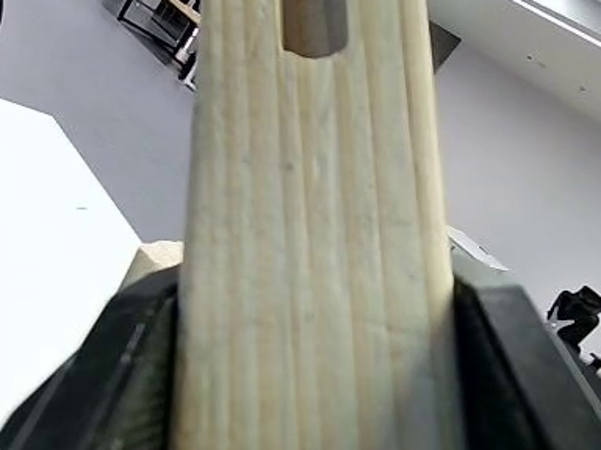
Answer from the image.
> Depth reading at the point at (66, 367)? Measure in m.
0.06 metres.
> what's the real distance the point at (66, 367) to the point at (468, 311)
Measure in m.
0.06 metres.
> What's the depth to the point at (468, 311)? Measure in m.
0.07 metres.
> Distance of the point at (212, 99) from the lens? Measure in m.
0.08 metres.
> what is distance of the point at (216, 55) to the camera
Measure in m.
0.08 metres.
